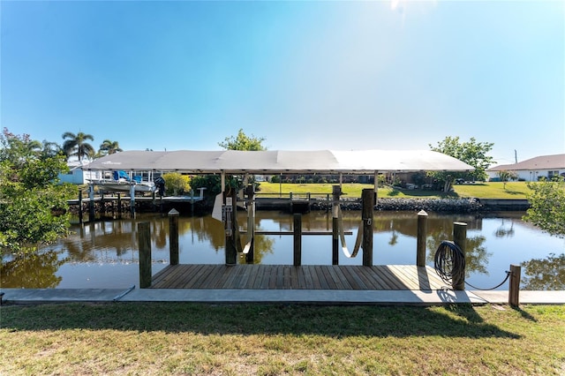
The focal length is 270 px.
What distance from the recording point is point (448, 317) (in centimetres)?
360

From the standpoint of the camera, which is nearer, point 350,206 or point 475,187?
point 350,206

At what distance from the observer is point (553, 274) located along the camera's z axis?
7758 mm

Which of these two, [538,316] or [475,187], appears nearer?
[538,316]

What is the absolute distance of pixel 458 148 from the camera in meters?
30.7

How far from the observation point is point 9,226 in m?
6.47

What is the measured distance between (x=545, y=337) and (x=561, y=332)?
32cm

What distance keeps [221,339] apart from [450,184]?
30876 mm

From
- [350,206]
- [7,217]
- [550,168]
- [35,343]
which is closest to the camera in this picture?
[35,343]

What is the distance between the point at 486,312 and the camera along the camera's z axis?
3748mm

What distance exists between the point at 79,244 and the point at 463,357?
1287 centimetres

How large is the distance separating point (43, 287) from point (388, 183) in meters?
30.7

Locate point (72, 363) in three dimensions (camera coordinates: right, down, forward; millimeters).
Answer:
(-2039, 1704, 2590)

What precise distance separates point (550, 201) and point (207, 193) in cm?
2100

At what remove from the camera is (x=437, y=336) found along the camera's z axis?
10.2 ft

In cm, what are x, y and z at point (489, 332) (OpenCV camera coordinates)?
(248, 173, 320)

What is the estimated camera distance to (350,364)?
102 inches

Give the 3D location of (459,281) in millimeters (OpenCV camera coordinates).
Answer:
(2952, 1553, 4441)

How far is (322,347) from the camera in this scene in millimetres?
2873

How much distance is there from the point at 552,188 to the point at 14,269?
61.0ft

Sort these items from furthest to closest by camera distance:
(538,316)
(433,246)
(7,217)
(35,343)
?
(433,246), (7,217), (538,316), (35,343)

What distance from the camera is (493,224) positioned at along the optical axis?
16.6m

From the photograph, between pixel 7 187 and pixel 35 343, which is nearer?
pixel 35 343
